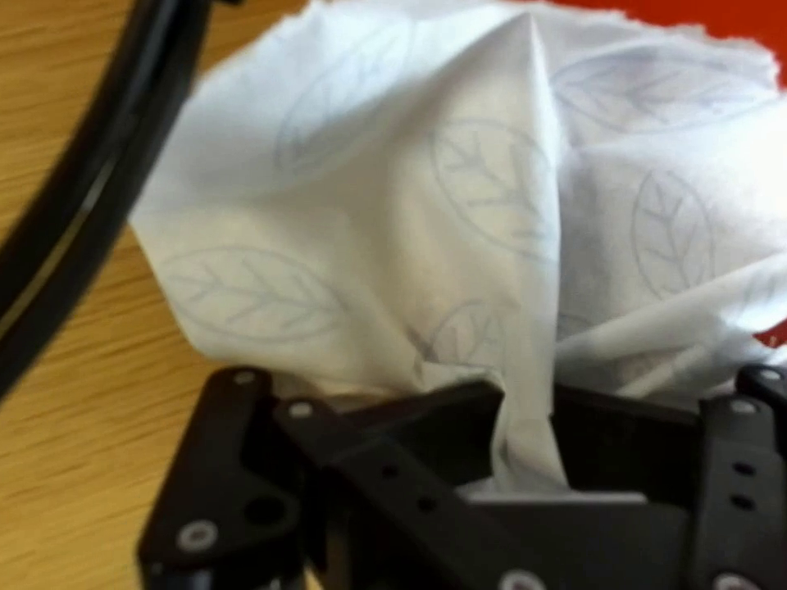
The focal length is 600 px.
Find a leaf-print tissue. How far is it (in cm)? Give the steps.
Pixel: (521, 195)
Edges: (206, 76), (768, 327)
Size in pixels = √((768 - 206)² + (327 - 76)²) = 616 px
True size ≈ 13.7 cm
Depth = focal length · true size / size in pixels = 600 · 13.7 / 616 = 13.3 cm
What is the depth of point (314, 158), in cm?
14.4
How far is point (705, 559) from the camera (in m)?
0.072
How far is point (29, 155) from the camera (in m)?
0.163
